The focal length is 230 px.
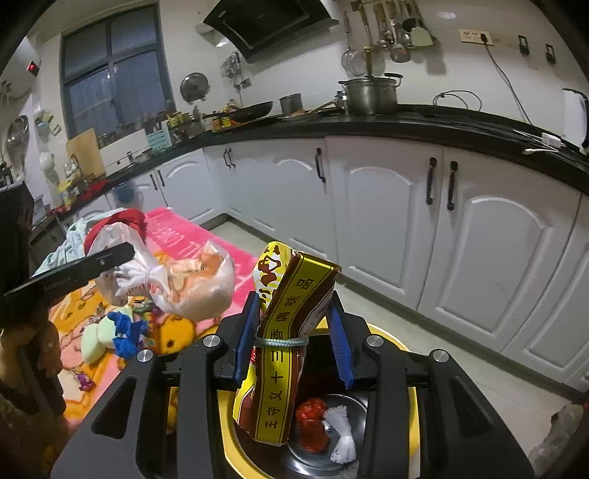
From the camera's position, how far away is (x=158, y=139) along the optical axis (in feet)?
5.491

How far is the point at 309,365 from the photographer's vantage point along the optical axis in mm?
367

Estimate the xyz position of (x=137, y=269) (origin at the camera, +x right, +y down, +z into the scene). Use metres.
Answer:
(-0.143, 0.026, 0.172)

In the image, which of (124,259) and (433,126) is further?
(433,126)

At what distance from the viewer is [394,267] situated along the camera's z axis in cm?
72.2

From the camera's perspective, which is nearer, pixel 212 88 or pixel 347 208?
pixel 347 208

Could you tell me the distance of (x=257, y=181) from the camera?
3.825ft

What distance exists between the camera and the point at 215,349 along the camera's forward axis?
0.236ft

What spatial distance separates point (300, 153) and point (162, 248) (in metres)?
0.585

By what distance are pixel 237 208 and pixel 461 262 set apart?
141.4cm

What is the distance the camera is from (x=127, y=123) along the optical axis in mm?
1478

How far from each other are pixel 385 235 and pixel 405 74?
0.799 meters

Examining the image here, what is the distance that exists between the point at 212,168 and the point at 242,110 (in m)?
0.522

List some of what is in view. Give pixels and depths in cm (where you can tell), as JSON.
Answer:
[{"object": "bag", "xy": [184, 284], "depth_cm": 14.1}, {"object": "white paper wad", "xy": [342, 439]}, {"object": "red wrapper", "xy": [311, 424], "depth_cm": 34.4}]

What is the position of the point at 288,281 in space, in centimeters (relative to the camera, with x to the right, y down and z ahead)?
(-0.2, 1.8, 10.0)

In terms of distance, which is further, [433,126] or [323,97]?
[323,97]

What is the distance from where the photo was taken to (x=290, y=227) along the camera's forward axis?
1138 millimetres

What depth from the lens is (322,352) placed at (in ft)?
1.129
